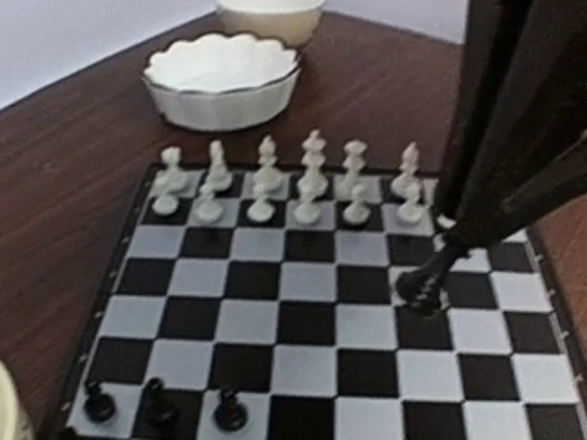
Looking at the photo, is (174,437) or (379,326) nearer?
(174,437)

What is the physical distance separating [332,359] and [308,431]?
0.148ft

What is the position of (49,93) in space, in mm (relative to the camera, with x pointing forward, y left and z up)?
(596, 252, 137)

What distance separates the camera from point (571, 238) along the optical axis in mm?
411

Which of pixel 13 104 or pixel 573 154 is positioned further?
pixel 13 104

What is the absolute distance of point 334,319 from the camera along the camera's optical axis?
0.324 m

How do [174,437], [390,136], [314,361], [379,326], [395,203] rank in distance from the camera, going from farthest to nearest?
[390,136], [395,203], [379,326], [314,361], [174,437]

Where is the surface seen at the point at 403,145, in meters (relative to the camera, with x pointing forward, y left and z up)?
(0.502, -0.091, 0.062)

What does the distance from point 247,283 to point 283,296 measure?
0.023m

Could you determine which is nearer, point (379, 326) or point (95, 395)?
point (95, 395)

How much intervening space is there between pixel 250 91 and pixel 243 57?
0.115 m

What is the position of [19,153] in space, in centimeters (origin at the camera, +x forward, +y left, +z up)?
(49.8, 24.0, 6.3)

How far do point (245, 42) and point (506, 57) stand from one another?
1.455 feet

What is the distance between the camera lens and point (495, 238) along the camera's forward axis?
18.6 centimetres

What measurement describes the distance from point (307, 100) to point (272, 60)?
0.050m

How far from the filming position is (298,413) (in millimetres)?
275

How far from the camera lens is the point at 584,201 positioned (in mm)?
447

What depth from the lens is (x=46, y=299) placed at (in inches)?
13.96

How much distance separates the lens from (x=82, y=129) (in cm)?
52.9

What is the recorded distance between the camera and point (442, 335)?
0.315 m

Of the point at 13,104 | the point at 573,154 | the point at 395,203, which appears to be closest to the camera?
the point at 573,154

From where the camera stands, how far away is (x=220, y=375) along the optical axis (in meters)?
0.292

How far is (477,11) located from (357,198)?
227 mm
